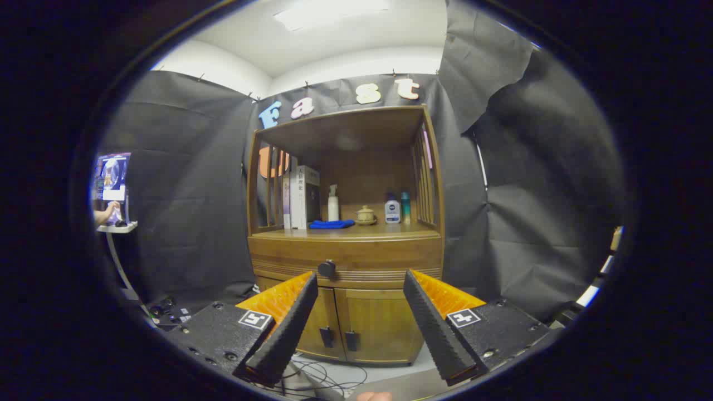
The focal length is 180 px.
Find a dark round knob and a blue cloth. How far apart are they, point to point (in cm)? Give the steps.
Dark round knob: pixel (327, 268), depth ≈ 38.2 cm
Blue cloth: pixel (342, 224), depth ≈ 73.1 cm
Offset across the image ≈ 6.8 cm
Depth offset = 73.1 − 38.2 = 34.9 cm
Total distance = √(offset across the image² + depth offset²) = √(6.8² + 34.9²) = 35.6 cm
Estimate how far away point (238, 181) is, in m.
1.093
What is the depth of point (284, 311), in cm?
7.6
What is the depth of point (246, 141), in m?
1.148
